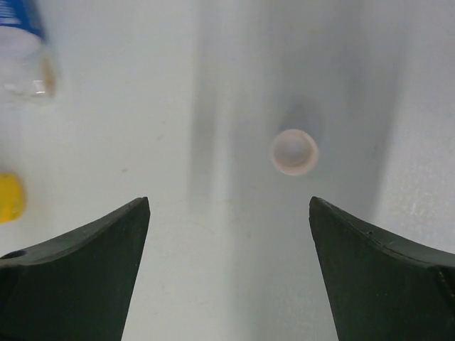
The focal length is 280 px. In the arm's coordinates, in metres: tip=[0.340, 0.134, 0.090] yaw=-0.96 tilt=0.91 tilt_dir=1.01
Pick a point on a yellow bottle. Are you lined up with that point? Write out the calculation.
Yellow bottle: at (11, 192)
Going straight down, the gripper lands at: (274, 187)
Offset right in the image ≈ -0.346 m
Offset up in the image ≈ -0.022 m
Image right, in the arm's axes = (cos(yaw), sin(yaw)) = (cos(-0.96), sin(-0.96)) = (0.574, -0.819)
Image up, in the arm's axes = (-sin(yaw), cos(yaw)) = (0.819, 0.574)
Move = offset right · image right + offset up · image up = -0.346 · (0.574, -0.819) + (-0.022) · (0.819, 0.574) = (-0.217, 0.271) m
Target = tip + move = (0.340, 0.134) + (-0.217, 0.271) = (0.123, 0.405) m
Distance to move = √((-0.217)² + 0.271²) = 0.347 m
Lined up (within 0.02 m)? 0.347 ≥ 0.02, so no
